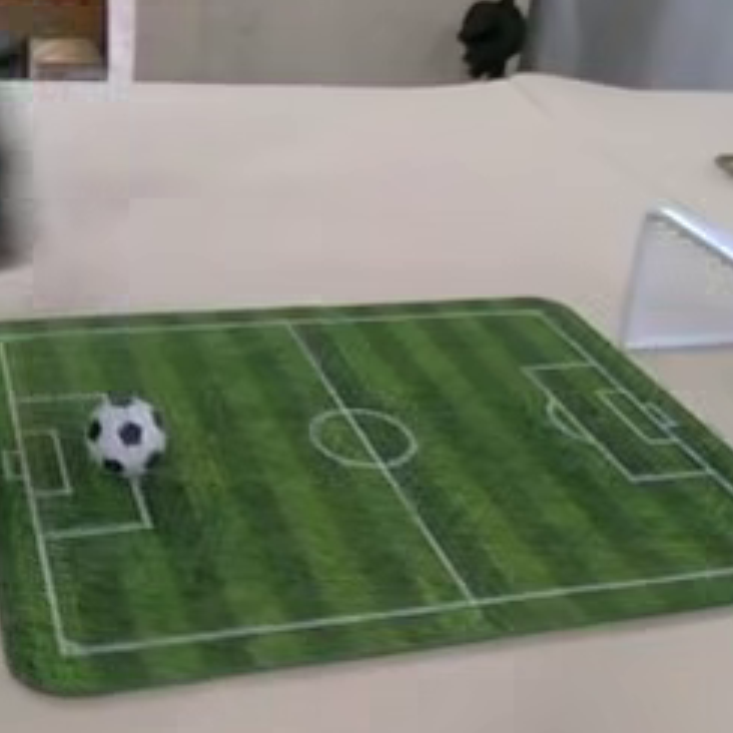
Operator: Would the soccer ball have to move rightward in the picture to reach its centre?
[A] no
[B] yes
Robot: B
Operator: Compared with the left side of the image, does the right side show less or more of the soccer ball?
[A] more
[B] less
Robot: B
